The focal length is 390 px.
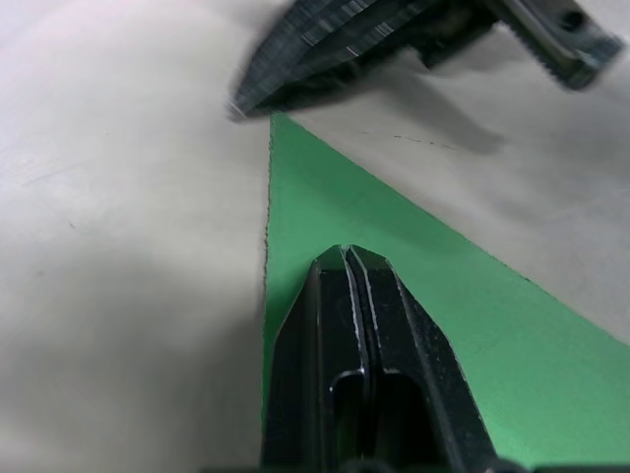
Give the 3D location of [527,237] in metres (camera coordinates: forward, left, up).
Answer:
(0.124, -0.068, -0.001)

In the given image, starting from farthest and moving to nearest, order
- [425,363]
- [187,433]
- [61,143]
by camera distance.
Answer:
[61,143]
[187,433]
[425,363]

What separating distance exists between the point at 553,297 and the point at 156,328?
113mm

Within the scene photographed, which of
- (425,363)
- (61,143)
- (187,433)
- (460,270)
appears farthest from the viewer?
(61,143)

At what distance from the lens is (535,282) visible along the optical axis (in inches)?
4.56

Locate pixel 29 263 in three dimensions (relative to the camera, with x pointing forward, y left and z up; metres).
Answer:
(0.108, 0.081, -0.008)

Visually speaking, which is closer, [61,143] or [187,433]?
[187,433]

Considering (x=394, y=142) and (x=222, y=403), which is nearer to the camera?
(x=222, y=403)

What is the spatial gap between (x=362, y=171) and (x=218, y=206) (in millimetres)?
46

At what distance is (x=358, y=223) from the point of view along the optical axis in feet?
0.361

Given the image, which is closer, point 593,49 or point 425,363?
point 425,363

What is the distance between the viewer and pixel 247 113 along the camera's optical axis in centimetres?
13.3

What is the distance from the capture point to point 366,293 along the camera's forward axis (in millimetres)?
71

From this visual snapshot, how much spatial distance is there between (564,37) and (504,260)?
0.214 ft

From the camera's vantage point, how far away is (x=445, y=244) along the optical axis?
0.111 meters

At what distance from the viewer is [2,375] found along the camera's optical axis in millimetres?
93

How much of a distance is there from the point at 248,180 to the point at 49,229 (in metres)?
0.060

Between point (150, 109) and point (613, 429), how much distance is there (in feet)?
0.545

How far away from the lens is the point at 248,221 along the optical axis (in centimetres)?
11.5

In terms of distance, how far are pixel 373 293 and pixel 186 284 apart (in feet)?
0.186

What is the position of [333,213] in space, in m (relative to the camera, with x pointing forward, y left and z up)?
(0.111, -0.005, 0.006)

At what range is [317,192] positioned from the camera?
116 millimetres

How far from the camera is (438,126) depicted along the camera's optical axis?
5.64 inches
